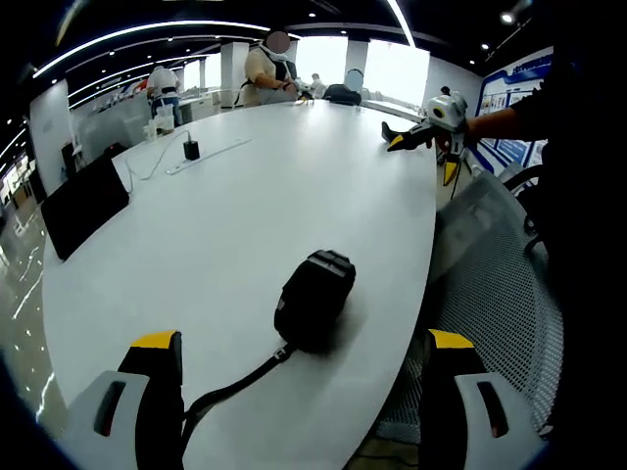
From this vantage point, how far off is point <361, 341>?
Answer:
19.9 cm
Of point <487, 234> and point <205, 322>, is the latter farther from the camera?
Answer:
No
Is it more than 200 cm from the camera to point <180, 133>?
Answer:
No
